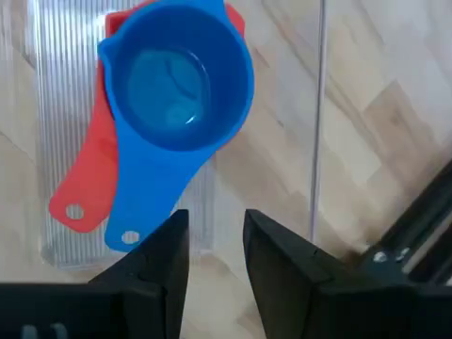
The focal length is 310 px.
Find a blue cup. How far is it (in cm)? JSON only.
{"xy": [176, 56], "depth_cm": 19.1}
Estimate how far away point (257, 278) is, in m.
0.09
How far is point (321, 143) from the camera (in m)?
0.26
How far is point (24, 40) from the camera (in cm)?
19.3
